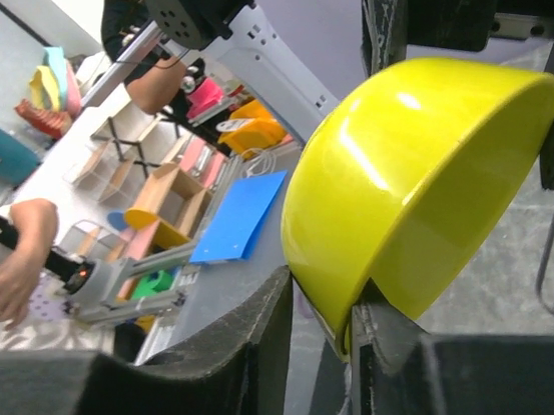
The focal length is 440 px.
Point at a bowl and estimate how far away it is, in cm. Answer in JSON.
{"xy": [422, 151], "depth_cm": 10.2}
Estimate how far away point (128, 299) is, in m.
0.968
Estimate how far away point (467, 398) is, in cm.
3.2
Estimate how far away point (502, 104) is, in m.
0.103
